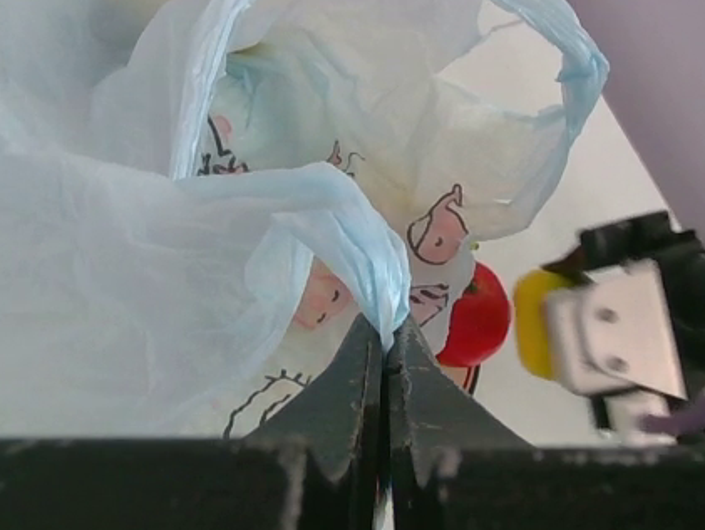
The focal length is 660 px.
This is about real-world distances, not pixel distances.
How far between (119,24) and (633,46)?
2.035 ft

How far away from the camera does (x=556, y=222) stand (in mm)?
649

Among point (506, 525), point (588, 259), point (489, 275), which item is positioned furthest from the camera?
point (489, 275)

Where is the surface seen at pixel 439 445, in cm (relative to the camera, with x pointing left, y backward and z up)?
(-1.1, -7.9, -2.2)

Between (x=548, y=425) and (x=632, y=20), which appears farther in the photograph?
(x=632, y=20)

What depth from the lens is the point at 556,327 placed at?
0.887 ft

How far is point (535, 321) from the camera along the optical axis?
11.45 inches

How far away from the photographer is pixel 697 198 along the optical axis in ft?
2.639

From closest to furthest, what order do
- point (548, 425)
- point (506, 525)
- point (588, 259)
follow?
point (506, 525), point (588, 259), point (548, 425)

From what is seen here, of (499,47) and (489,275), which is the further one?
(499,47)

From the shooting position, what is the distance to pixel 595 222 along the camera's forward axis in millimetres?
685

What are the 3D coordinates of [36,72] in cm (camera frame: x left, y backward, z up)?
(18.3, -38.3, 11.1)

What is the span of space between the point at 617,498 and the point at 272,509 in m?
0.017

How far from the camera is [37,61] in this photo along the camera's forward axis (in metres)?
0.387

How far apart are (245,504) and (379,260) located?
0.107 meters

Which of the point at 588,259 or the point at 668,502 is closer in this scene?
the point at 668,502

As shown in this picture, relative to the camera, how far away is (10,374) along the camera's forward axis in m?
0.323

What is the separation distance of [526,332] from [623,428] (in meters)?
0.062

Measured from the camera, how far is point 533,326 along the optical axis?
292mm

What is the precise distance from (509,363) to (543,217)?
0.164 meters

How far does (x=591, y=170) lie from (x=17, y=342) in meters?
0.595

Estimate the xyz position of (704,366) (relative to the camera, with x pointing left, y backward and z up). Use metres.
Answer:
(-0.167, -0.300, -0.048)

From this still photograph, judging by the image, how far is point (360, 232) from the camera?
14.4cm
